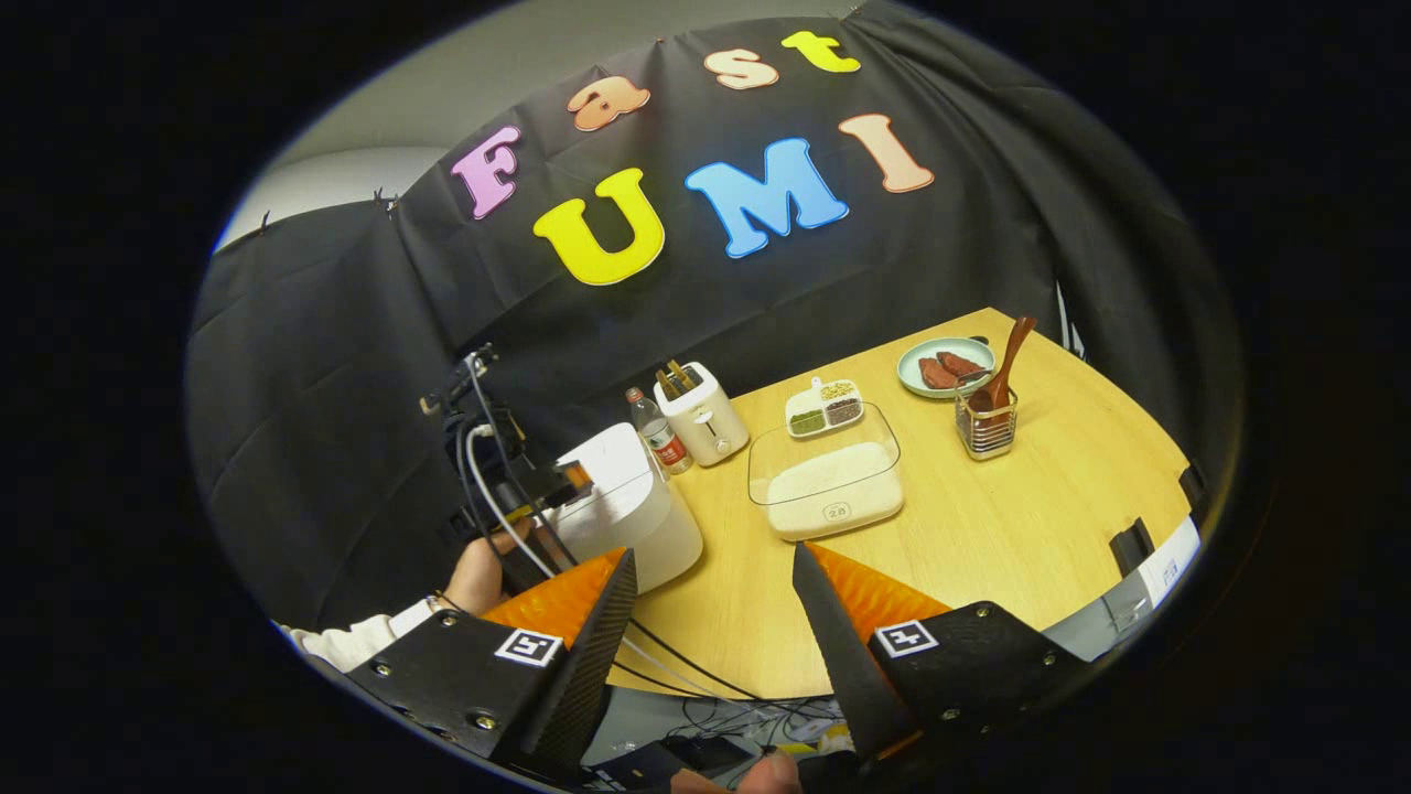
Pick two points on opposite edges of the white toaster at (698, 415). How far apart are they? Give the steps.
Actual span ≈ 12.5 cm
Edge pixels: (674, 431), (728, 398)
Span in pixels = √((728 − 674)² + (431 − 398)²) = 63 px
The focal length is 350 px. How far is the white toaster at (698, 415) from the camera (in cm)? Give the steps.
Depth = focal length × actual span / span in pixels = 350 × 12.5 / 63 = 69.4 cm
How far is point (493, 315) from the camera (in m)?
0.86
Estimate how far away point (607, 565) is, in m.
0.12
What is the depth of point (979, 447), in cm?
38.7
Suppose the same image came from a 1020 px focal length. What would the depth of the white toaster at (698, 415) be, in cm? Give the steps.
Depth = focal length × actual span / span in pixels = 1020 × 12.5 / 63 = 202.4 cm
